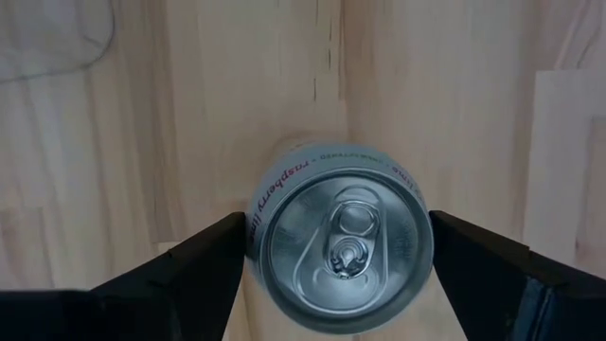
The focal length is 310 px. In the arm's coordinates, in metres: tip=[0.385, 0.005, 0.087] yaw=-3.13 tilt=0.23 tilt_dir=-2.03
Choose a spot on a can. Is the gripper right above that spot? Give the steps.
Can: pixel (339, 238)
Where the gripper would land: (332, 226)
Gap right in the picture ~ 0.002 m
Gap up in the picture ~ -0.005 m
Picture right, in the arm's axes = (cos(yaw), sin(yaw)) = (cos(-3.13), sin(-3.13)) = (-1.000, -0.012)
Picture up, in the arm's axes = (-sin(yaw), cos(yaw)) = (0.012, -1.000)
Move = gap right * picture right + gap up * picture up = 0.002 * (-1.000, -0.012) + (-0.005) * (0.012, -1.000) = (-0.002, 0.005) m
Goal = tip + move = (0.385, 0.005) + (-0.002, 0.005) = (0.383, 0.010) m
Distance to move = sqrt((-0.002)**2 + 0.005**2) = 0.005 m
Lined up (within 0.02 m)? 0.005 < 0.02, so yes
